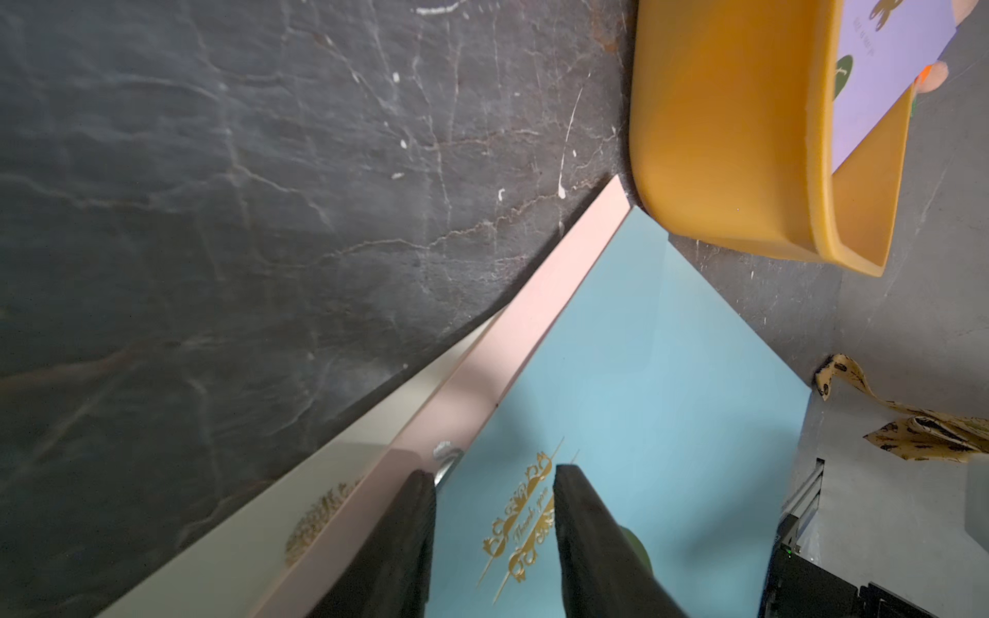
On which side of the pink envelope at column 455, row 413 do the gripper's jaws appear in the photo, left or right?
right
Right or left? Which way must the light blue paper envelope at column 650, row 384 be moved for it to appear horizontally centred in the photo?
left
To get the pink envelope at column 455, row 413 over to the light blue paper envelope at column 650, row 384, would it have to move closer to the camera or farther from the camera?
farther
